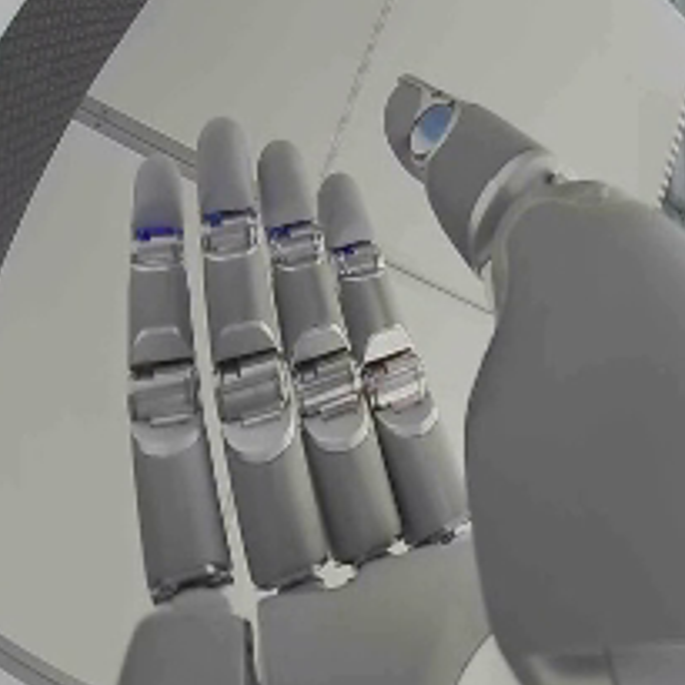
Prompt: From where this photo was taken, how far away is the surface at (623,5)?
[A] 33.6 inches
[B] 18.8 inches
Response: A

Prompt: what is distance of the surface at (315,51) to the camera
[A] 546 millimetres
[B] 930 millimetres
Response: B

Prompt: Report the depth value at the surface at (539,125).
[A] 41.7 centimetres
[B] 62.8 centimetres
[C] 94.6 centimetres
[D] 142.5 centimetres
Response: C

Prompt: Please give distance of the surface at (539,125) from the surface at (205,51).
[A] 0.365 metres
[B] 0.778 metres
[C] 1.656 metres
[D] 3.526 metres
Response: B

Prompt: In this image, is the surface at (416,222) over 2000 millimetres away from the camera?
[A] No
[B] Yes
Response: A

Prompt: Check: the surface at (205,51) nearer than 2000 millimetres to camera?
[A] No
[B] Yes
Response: B

